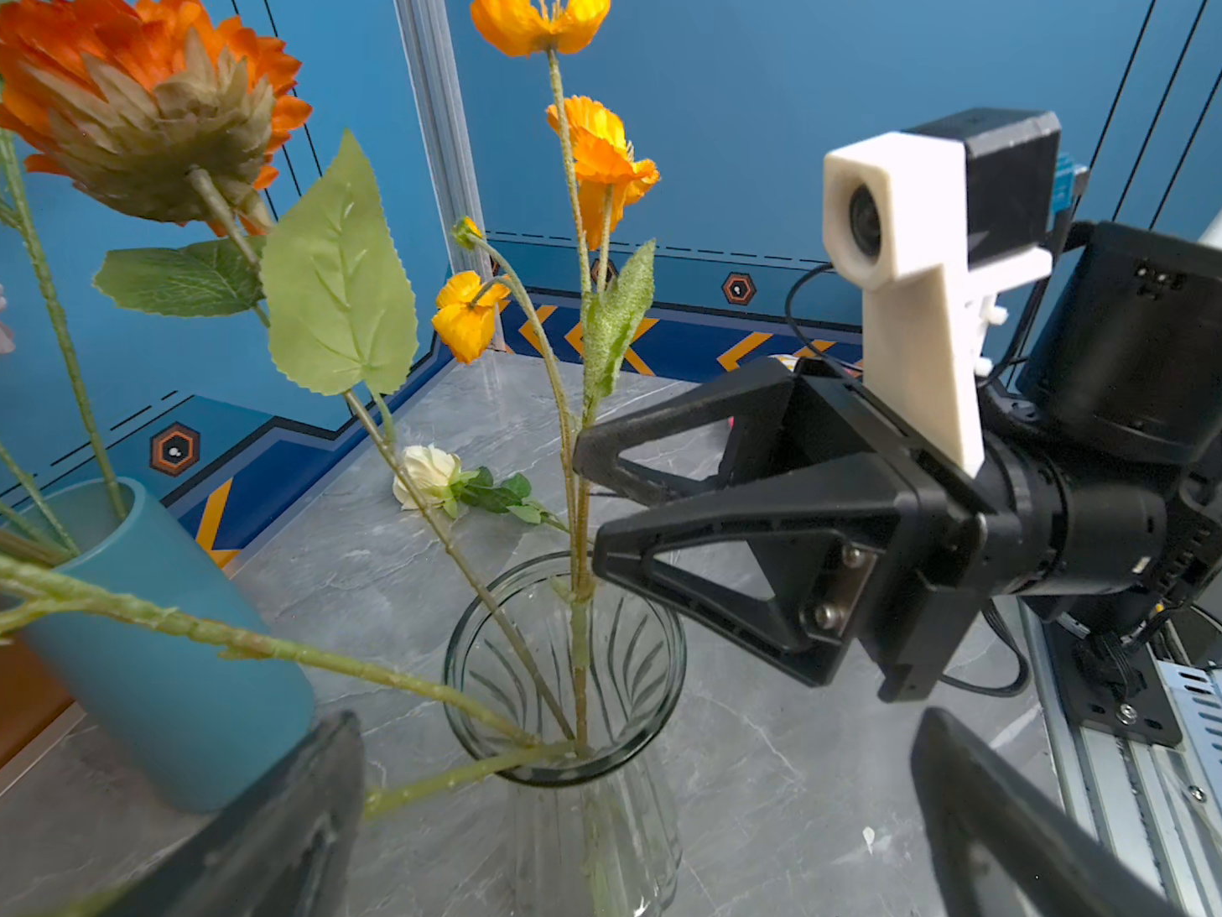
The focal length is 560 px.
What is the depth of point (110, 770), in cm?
40.8
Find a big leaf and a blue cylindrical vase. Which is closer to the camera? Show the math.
Big leaf: at (338, 288), depth ~ 22.4 cm
Blue cylindrical vase: at (204, 717), depth ~ 34.4 cm
Compare the depths: 22.4 < 34.4
Closer: big leaf
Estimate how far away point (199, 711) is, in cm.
34.1
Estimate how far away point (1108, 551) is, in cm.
19.2
